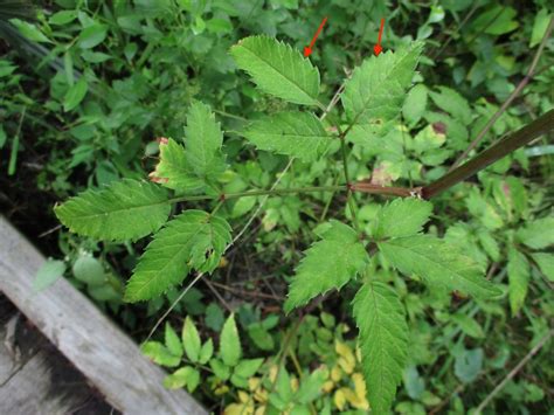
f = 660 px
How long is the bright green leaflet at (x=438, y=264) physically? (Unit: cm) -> 7.7 centimetres
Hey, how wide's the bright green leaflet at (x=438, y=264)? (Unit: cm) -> 2.7 centimetres
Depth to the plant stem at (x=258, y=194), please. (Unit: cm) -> 41.0 centimetres
